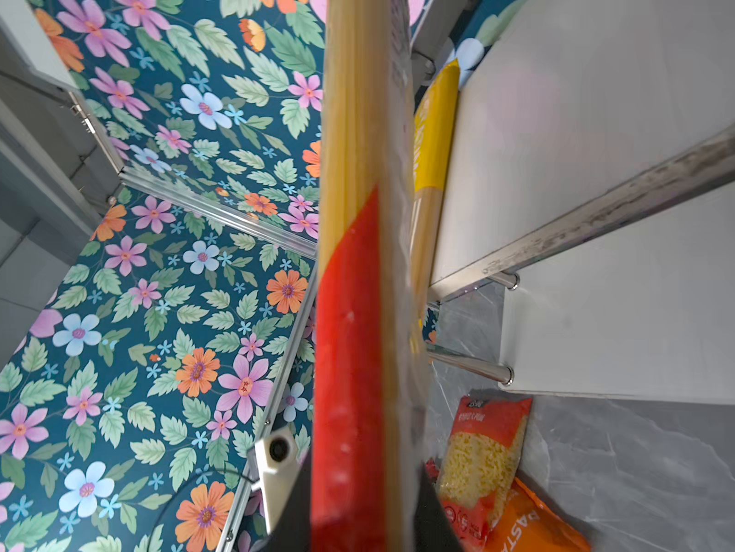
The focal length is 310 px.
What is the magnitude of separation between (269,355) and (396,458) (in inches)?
31.79

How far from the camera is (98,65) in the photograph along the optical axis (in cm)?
49.4

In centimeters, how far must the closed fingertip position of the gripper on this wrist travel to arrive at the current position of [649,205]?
12.5

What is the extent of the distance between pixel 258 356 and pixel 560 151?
789mm

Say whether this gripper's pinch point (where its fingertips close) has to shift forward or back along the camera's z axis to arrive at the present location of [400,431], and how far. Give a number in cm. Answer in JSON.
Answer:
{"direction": "back", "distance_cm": 3.6}

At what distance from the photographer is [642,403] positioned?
0.388m

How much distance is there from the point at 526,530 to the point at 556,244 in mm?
452

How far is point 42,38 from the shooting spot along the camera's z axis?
24.31 inches

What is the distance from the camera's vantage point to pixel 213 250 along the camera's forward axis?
0.826 meters

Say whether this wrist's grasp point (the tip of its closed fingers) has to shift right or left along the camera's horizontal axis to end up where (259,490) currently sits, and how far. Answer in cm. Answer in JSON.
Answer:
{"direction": "left", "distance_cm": 2.2}

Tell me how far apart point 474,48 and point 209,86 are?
15.85 inches

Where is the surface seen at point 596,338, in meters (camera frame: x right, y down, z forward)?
(0.287, 0.073, 0.398)

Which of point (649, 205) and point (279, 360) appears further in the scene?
point (279, 360)

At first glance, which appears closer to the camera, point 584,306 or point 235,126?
point 584,306

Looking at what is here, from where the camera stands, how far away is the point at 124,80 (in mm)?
511

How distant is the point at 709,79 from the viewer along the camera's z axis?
0.301 ft

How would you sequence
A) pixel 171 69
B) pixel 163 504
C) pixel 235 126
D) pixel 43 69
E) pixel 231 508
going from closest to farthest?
pixel 171 69 < pixel 235 126 < pixel 231 508 < pixel 163 504 < pixel 43 69

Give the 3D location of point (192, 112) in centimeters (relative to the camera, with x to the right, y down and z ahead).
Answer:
(-31.7, -27.7, 54.3)

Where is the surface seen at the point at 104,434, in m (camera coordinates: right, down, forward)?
(-0.557, 0.312, 0.650)

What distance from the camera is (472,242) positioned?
18.9 cm

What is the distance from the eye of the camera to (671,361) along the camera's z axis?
1.045 feet

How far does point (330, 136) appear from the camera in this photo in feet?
0.224

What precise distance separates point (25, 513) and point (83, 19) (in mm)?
813

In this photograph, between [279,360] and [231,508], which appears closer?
[231,508]

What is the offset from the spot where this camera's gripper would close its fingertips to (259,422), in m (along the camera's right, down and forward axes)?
(-0.260, 0.287, 0.660)

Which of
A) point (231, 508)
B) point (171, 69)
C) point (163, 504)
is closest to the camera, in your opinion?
point (171, 69)

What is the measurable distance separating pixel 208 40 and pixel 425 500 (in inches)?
21.64
